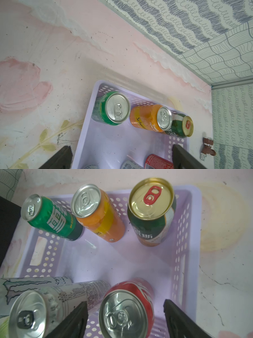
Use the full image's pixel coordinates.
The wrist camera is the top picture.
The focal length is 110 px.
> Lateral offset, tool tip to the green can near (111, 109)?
0.7 inches left, roughly.
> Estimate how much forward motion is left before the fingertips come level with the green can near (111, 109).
4.0 inches more.
